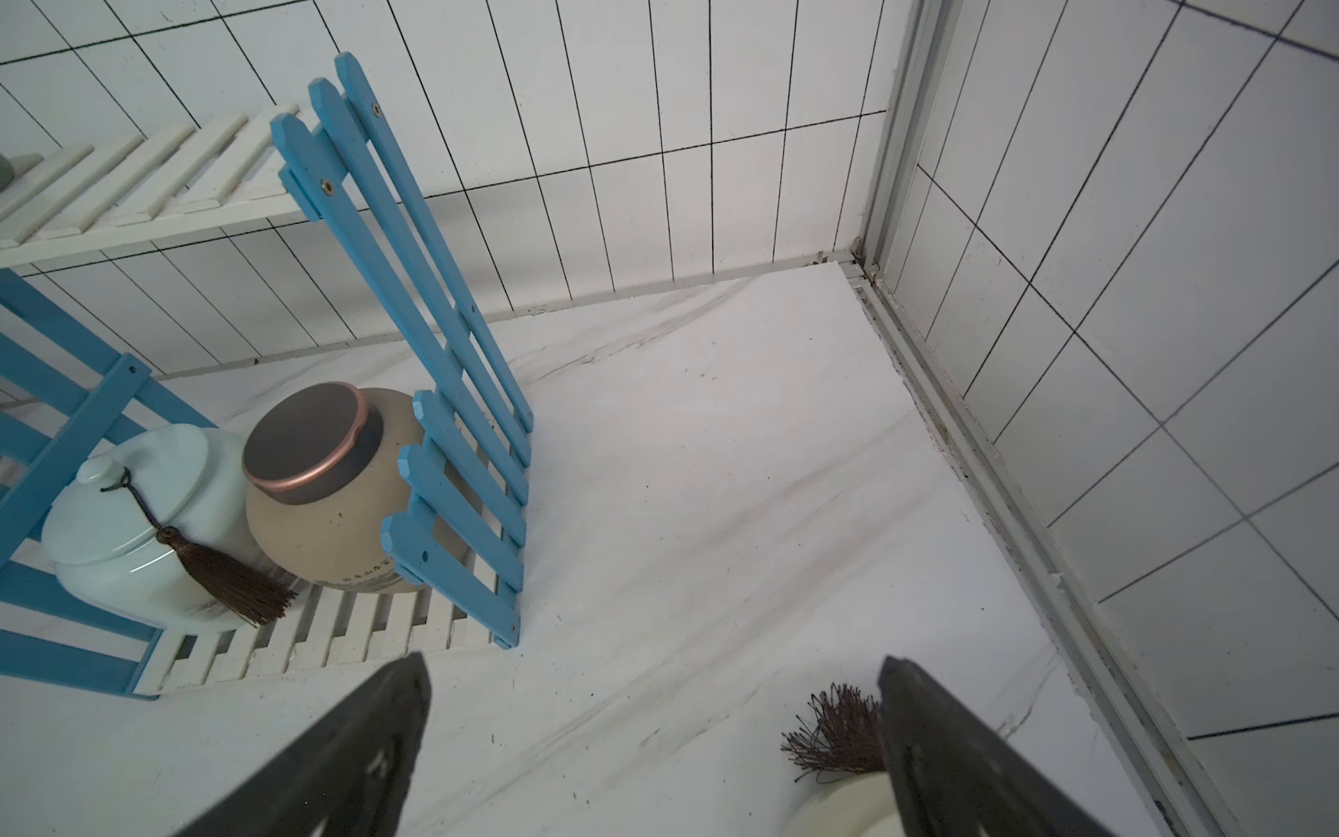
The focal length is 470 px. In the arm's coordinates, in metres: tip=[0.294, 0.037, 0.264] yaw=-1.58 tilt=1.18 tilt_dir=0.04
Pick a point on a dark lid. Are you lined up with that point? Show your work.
Dark lid: at (314, 443)
Going straight down, the gripper lands at: (701, 800)
Error right in the image ≈ -0.205 m
Error up in the image ≈ 0.140 m
Image right, in the arm's axes = (cos(yaw), sin(yaw)) = (cos(-1.58), sin(-1.58)) = (-0.009, -1.000)
Image up, in the arm's axes = (-sin(yaw), cos(yaw)) = (1.000, -0.009)
Move = error right × image right + error up × image up = -0.205 × (-0.009, -1.000) + 0.140 × (1.000, -0.009) = (0.142, 0.204) m
Target = tip + move = (0.294, 0.037) + (0.142, 0.204) = (0.436, 0.241) m
Length of the move = √(0.142² + 0.204²) = 0.249 m
Lined up (within 0.02 m)? 0.249 ≥ 0.02, so no
